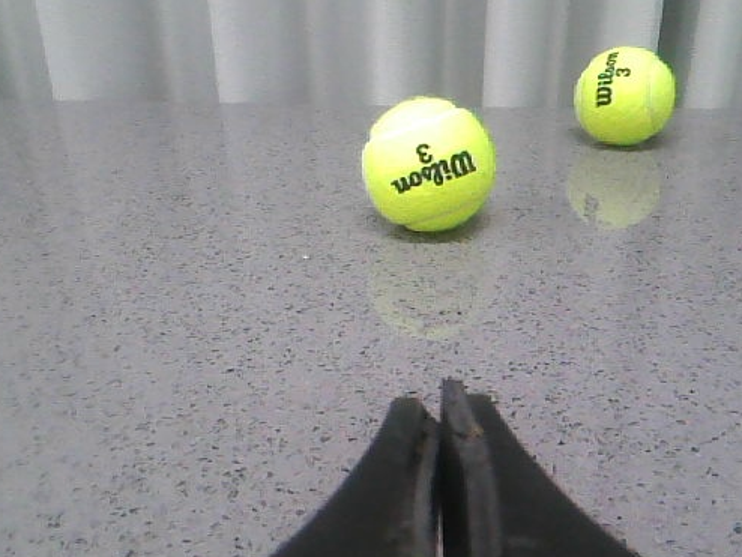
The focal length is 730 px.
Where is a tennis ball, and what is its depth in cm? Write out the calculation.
Position in the image: (427, 153)
Opposite edges: (362, 163), (494, 163)
Span in the image = 494 − 362 = 132 px
Real span ≈ 6.6 cm
Distance from the camera = focal length × real span / span in the image = 730 × 6.6 / 132 = 36.5 cm
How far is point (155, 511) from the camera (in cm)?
20.6
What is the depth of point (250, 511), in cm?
20.6
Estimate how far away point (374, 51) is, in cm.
62.6
